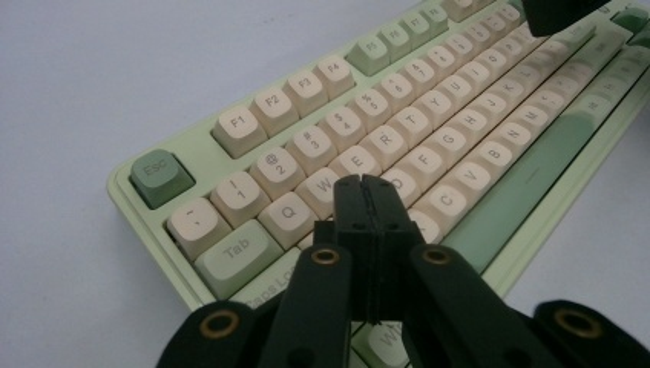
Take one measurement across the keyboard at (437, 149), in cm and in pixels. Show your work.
Physical size ≈ 23.8 cm
Edge pixels: (122, 165), (616, 140)
Size in pixels = √((616 - 122)² + (165 - 140)²) = 495 px
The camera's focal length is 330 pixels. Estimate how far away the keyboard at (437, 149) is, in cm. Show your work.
Depth = focal length · physical size / size in pixels = 330 · 23.8 / 495 = 15.9 cm
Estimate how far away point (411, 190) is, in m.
0.136
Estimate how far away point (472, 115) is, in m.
0.162
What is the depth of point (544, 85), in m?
0.186
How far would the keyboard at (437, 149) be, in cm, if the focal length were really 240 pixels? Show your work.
Depth = focal length · physical size / size in pixels = 240 · 23.8 / 495 = 11.5 cm
